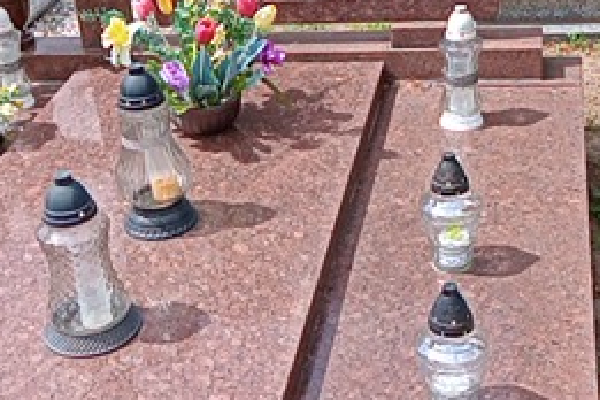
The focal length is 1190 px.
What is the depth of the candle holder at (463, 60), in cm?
290.6
